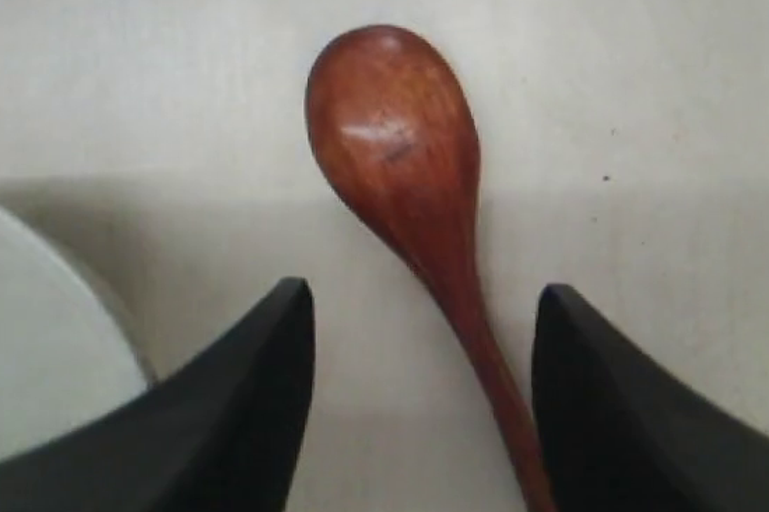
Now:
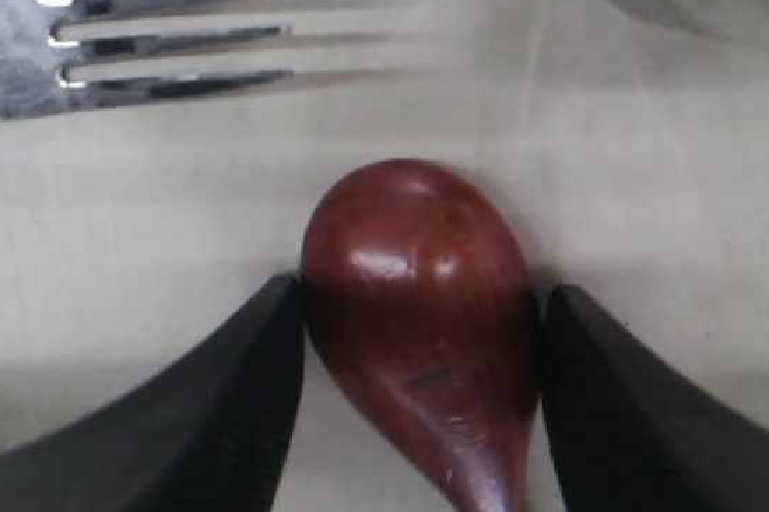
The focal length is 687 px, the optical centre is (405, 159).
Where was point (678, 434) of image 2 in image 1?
on the gripper
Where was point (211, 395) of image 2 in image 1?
on the gripper
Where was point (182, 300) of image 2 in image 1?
[286, 117]
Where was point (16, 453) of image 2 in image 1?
on the gripper
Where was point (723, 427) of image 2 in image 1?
on the gripper
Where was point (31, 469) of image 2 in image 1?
on the gripper
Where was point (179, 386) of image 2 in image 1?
on the gripper
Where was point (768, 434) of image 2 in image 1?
on the gripper
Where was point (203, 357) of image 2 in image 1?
on the gripper
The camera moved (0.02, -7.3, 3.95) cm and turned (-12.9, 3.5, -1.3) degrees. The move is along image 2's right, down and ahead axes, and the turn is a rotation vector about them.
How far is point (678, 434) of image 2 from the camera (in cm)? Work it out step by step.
Same point in image 1: it moves with the camera, so can't triangulate
Depth by eye ≈ 7.2 cm
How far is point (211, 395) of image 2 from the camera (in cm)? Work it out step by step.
Same point in image 1: it moves with the camera, so can't triangulate
Depth by eye ≈ 7.8 cm
